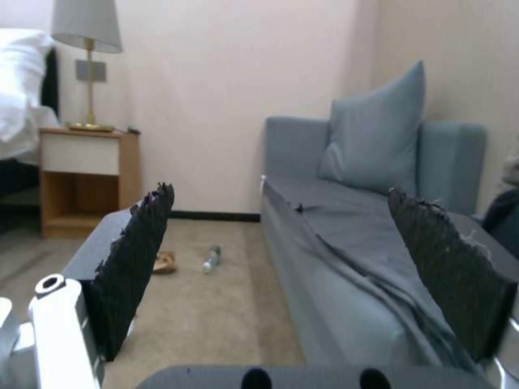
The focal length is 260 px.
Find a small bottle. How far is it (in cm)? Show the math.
Location: (213, 260)
Edge pixels: (207, 273), (218, 246)
Span in pixels = √((218 − 207)² + (273 − 246)²) = 29 px
Real span ≈ 13.6 cm
Distance = focal length × real span / span in pixels = 260 × 13.6 / 29 = 121.9 cm
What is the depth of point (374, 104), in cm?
137.0
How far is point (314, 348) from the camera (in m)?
0.657
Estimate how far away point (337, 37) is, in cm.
183.4
